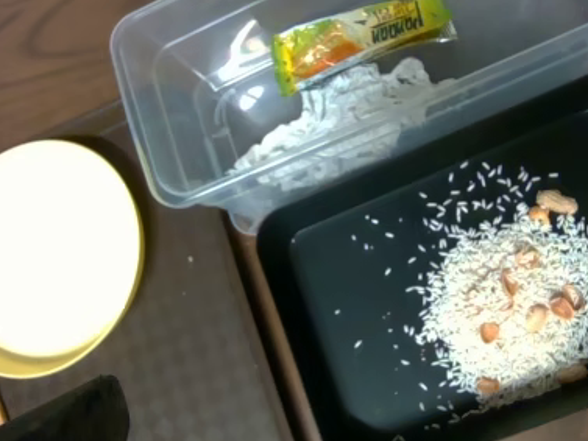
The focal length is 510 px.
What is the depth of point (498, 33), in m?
0.377
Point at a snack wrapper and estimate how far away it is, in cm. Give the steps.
Position in the image: (323, 45)
Edge pixels: (275, 66), (447, 8)
Apparent size = √((447 − 275)² + (66 − 8)²) = 182 px
Physical size ≈ 13.3 cm
Distance = focal length × physical size / apparent size = 510 × 13.3 / 182 = 37.3 cm
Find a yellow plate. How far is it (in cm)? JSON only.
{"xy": [36, 264], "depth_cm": 40.9}
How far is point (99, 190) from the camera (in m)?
0.407
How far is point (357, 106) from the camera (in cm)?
36.9
